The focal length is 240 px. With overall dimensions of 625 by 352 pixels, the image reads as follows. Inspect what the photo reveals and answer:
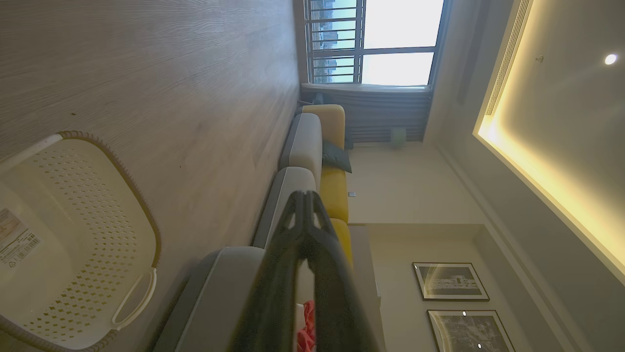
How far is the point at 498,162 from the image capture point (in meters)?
3.028

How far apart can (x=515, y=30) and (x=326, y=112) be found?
8.100 feet

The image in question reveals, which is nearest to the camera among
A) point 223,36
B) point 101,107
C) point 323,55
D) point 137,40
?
point 101,107

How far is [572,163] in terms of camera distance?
7.324ft

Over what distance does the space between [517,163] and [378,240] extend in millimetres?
2001

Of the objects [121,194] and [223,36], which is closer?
[121,194]

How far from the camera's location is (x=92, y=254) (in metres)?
0.453

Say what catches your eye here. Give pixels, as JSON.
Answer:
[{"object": "barred window", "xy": [375, 44]}]

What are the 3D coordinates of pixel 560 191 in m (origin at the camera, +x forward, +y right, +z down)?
(2.338, 2.597, 0.246)

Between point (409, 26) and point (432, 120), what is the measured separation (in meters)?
1.638

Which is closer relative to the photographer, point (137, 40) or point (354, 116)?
point (137, 40)

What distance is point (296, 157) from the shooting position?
2.133 m

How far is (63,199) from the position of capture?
39.5cm

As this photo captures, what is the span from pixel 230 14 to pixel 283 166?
4.006ft

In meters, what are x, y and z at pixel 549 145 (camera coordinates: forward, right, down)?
(2.485, 2.620, -0.243)

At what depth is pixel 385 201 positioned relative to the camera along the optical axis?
9.896 ft

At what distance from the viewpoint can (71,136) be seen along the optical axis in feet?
1.046

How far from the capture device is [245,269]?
73.5 centimetres
